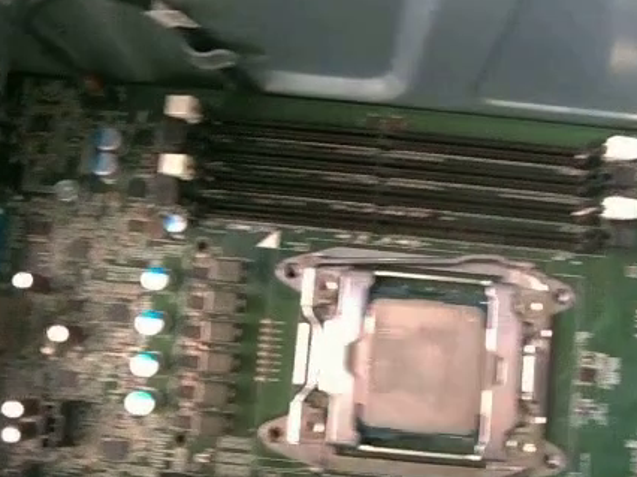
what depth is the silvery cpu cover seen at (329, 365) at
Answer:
The camera is 19.5 centimetres from the silvery cpu cover seen at (329, 365).
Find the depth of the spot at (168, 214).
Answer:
The spot at (168, 214) sits about 20.6 centimetres away.
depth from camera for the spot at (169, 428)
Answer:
About 19.8 centimetres.
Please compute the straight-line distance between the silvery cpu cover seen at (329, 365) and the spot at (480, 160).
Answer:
Just about 8.9 centimetres.
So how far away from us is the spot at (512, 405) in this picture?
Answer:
19.0 centimetres, roughly.
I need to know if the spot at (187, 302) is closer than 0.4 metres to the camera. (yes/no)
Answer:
Yes.
